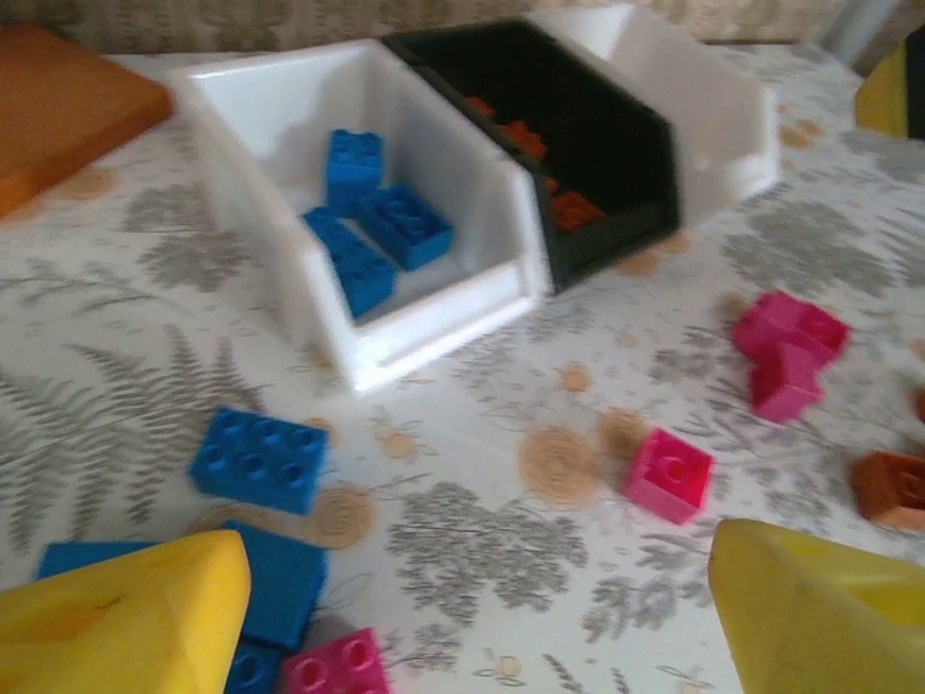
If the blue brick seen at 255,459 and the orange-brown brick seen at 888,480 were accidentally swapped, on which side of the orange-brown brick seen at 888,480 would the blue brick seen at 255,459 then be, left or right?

right

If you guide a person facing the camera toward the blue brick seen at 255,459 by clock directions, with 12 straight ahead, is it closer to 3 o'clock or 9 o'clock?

3 o'clock

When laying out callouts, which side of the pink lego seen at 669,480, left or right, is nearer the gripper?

left

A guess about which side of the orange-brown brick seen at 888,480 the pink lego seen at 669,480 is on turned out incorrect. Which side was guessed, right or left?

right

